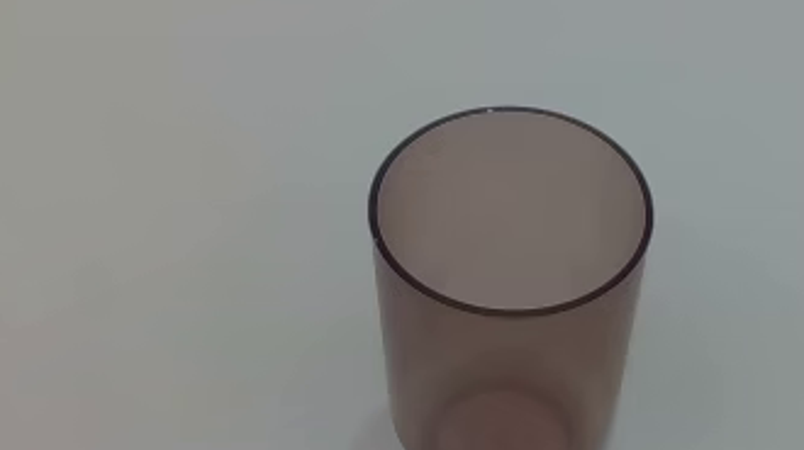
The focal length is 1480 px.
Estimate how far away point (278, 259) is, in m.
0.454
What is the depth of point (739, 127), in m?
0.496
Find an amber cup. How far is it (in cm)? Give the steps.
Position in the image: (510, 210)
Opposite edges: (381, 302), (634, 302)
Size in pixels = 634 - 381 = 253 px
Real size ≈ 6.0 cm
Distance from the camera = focal length * real size / size in pixels = 1480 * 6.0 / 253 = 35.1 cm
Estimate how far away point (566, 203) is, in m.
0.366
